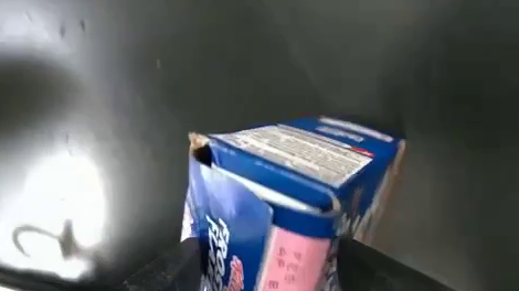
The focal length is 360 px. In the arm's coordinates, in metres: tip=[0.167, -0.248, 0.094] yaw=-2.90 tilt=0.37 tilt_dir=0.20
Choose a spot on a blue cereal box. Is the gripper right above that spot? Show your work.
Blue cereal box: at (279, 225)
Spot straight below the gripper: (271, 252)
Offset right in the picture ≈ 0.008 m
Offset up in the picture ≈ 0.019 m
Picture right, in the arm's axes = (cos(yaw), sin(yaw)) = (cos(-2.90), sin(-2.90)) = (-0.971, -0.239)
Picture up, in the arm's axes = (-sin(yaw), cos(yaw)) = (0.239, -0.971)
Move = offset right · picture right + offset up · picture up = 0.008 · (-0.971, -0.239) + 0.019 · (0.239, -0.971) = (-0.003, -0.020) m
New position = tip + move = (0.167, -0.248) + (-0.003, -0.020) = (0.164, -0.268) m
Length of the move = √((-0.003)² + (-0.020)²) = 0.02022 m
Lined up (within 0.02 m)? 0.02022 ≥ 0.02, so no
